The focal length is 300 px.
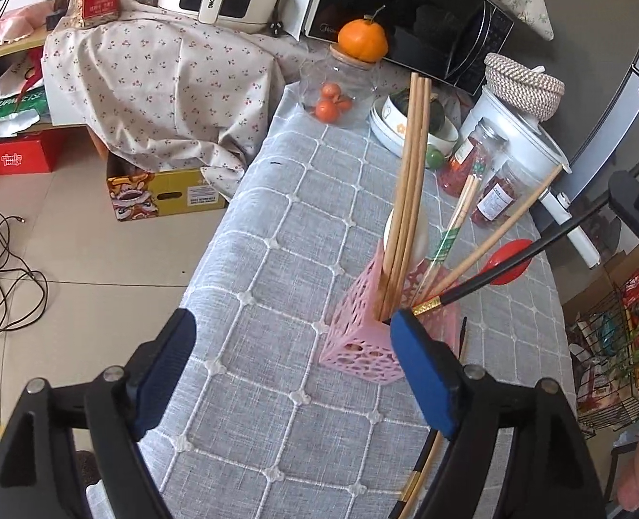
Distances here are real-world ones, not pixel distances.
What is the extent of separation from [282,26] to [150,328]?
651 mm

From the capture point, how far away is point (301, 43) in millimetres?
457

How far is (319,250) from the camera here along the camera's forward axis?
315mm

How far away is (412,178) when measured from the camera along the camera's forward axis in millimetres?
170

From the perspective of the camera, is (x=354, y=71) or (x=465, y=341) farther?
(x=354, y=71)

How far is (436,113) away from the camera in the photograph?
0.44 meters

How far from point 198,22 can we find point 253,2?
108mm

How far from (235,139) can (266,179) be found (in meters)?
0.27

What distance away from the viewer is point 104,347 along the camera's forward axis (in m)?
0.43

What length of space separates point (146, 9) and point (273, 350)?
60.1cm

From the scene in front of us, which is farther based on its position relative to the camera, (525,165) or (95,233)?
(95,233)

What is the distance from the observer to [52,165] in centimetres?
54.1

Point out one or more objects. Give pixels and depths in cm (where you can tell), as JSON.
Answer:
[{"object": "grey checked tablecloth", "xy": [286, 231], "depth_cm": 31.3}, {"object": "pink perforated utensil holder", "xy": [372, 342], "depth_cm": 19.5}, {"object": "red spoon", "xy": [514, 274]}]

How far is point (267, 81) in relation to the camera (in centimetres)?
45.6

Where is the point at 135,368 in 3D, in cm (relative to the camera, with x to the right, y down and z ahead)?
(-5.2, 3.3, 6.9)

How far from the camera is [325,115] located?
451 mm

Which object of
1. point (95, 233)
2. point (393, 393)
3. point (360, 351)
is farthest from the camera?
point (95, 233)

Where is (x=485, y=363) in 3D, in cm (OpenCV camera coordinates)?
(20.4, 13.0, 30.6)
